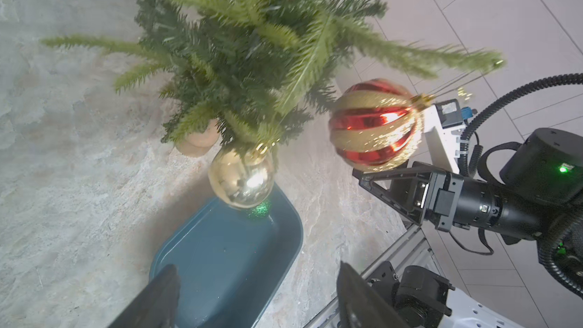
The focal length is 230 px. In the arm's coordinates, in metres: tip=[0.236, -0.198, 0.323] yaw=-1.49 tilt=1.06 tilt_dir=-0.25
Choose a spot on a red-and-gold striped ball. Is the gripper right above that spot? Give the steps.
Red-and-gold striped ball: pixel (376, 114)
Where the gripper would land: (148, 274)
Gap right in the picture: about 0.095 m
Gap up in the picture: about 0.096 m
Picture right, in the arm's axes = (cos(yaw), sin(yaw)) = (cos(-1.49), sin(-1.49)) = (0.081, -0.997)
Picture up, in the arm's axes = (-sin(yaw), cos(yaw)) = (0.997, 0.081)
Move = gap right * picture right + gap up * picture up = 0.095 * (0.081, -0.997) + 0.096 * (0.997, 0.081) = (0.103, -0.087) m
Goal = tip + move = (0.236, -0.198) + (0.103, -0.087) = (0.339, -0.285) m
Distance to move = sqrt(0.103^2 + (-0.087)^2) = 0.135 m
Lined up (within 0.02 m)? 0.135 >= 0.02, so no
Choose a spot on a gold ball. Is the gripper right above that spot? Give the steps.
Gold ball: pixel (239, 176)
Where the gripper would land: (148, 274)
Gap right in the picture: about 0.022 m
Gap up in the picture: about 0.063 m
Picture right, in the arm's axes = (cos(yaw), sin(yaw)) = (cos(-1.49), sin(-1.49)) = (0.081, -0.997)
Picture up, in the arm's axes = (-sin(yaw), cos(yaw)) = (0.997, 0.081)
Move = gap right * picture right + gap up * picture up = 0.022 * (0.081, -0.997) + 0.063 * (0.997, 0.081) = (0.065, -0.017) m
Goal = tip + move = (0.236, -0.198) + (0.065, -0.017) = (0.301, -0.215) m
Distance to move = sqrt(0.065^2 + (-0.017)^2) = 0.067 m
Lined up (within 0.02 m)? 0.067 >= 0.02, so no
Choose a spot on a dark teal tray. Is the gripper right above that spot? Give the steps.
Dark teal tray: pixel (232, 254)
Where the gripper would land: (148, 274)
Gap right in the picture: about 0.129 m
Gap up in the picture: about 0.028 m
Picture right, in the arm's axes = (cos(yaw), sin(yaw)) = (cos(-1.49), sin(-1.49)) = (0.081, -0.997)
Picture up, in the arm's axes = (-sin(yaw), cos(yaw)) = (0.997, 0.081)
Move = gap right * picture right + gap up * picture up = 0.129 * (0.081, -0.997) + 0.028 * (0.997, 0.081) = (0.038, -0.126) m
Goal = tip + move = (0.236, -0.198) + (0.038, -0.126) = (0.274, -0.324) m
Distance to move = sqrt(0.038^2 + (-0.126)^2) = 0.132 m
Lined up (within 0.02 m)? 0.132 >= 0.02, so no
